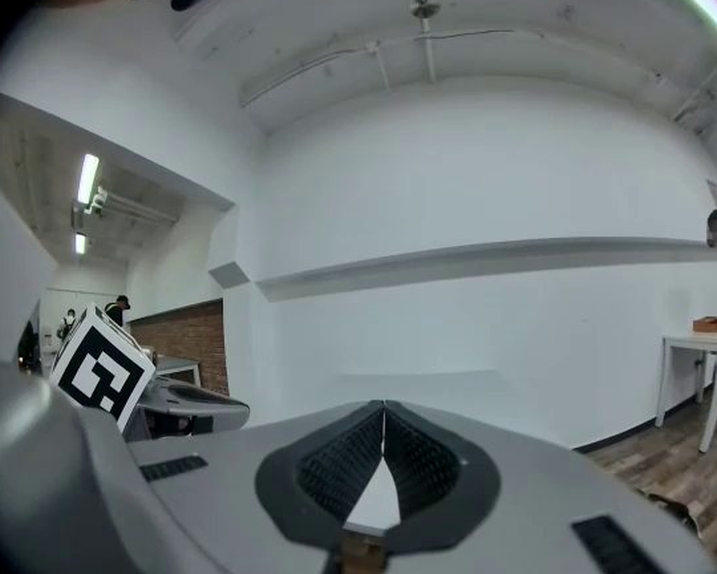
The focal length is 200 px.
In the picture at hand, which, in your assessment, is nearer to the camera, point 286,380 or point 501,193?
point 501,193

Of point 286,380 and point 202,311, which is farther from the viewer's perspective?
point 202,311

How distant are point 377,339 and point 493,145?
1.584m

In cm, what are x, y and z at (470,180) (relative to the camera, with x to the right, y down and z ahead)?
(69.3, -69.9, 109.3)

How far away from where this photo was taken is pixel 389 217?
124.8 centimetres

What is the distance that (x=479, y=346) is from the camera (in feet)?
3.501

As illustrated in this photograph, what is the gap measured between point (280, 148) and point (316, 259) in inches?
53.49

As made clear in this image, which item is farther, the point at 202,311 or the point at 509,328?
the point at 202,311

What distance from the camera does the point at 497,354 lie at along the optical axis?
40.11 inches

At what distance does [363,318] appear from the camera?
54.22 inches

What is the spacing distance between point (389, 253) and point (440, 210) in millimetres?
410

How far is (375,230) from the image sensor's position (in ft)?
4.164

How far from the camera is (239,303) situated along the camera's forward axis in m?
1.602

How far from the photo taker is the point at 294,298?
162.0cm

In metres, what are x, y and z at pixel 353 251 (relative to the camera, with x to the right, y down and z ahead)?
(-0.031, -0.228, 1.298)

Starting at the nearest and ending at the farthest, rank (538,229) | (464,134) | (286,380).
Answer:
(538,229)
(464,134)
(286,380)

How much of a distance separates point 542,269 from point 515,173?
648 millimetres

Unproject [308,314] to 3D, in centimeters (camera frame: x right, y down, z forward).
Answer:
(-39.1, 20.9, 154.8)

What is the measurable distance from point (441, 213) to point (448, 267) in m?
0.345

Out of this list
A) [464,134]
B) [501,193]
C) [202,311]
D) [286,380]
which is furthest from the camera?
[202,311]

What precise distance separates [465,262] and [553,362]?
0.876 meters

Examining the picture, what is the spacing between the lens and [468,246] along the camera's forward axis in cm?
106.4

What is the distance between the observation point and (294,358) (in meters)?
1.550
